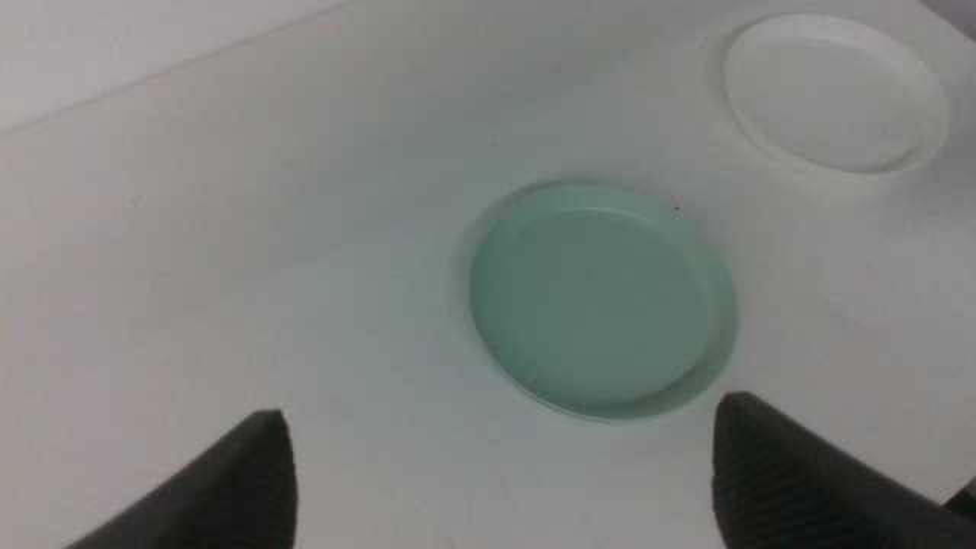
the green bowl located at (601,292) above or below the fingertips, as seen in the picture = above
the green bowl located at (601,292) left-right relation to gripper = right
